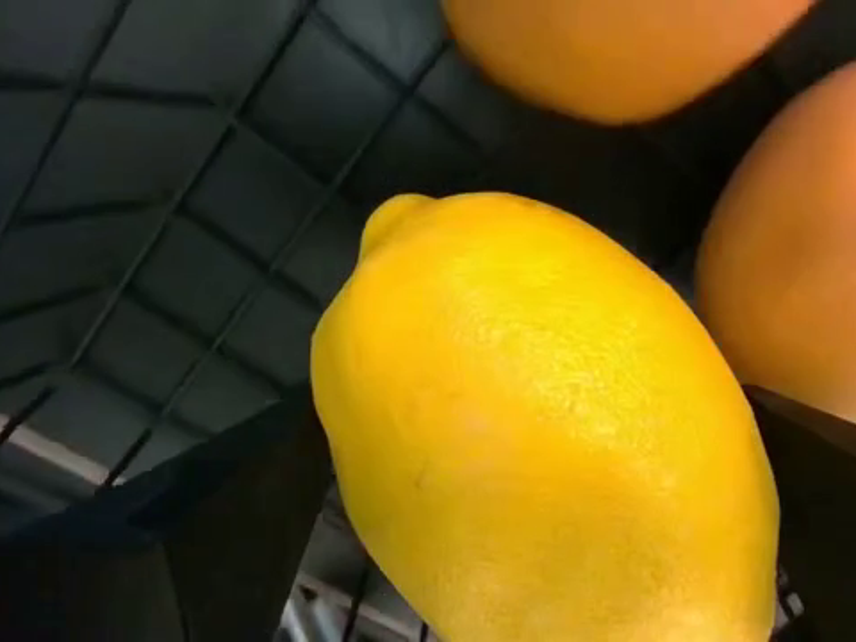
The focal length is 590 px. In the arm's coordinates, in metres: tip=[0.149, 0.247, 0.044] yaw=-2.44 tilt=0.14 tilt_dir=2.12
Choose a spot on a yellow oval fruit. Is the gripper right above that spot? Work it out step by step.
Yellow oval fruit: at (530, 411)
Where the gripper would land: (555, 421)
Gap right in the picture ≈ -0.006 m
Gap up in the picture ≈ 0.024 m
Picture right, in the arm's axes = (cos(yaw), sin(yaw)) = (cos(-2.44), sin(-2.44)) = (-0.764, -0.645)
Picture up, in the arm's axes = (-sin(yaw), cos(yaw)) = (0.645, -0.764)
Move = gap right × picture right + gap up × picture up = -0.006 × (-0.764, -0.645) + 0.024 × (0.645, -0.764) = (0.020, -0.014) m
Target = tip + move = (0.149, 0.247) + (0.020, -0.014) = (0.169, 0.233) m
Length of the move = √(0.020² + (-0.014)²) = 0.024 m
Lined up (within 0.02 m)? 0.024 ≥ 0.02, so no
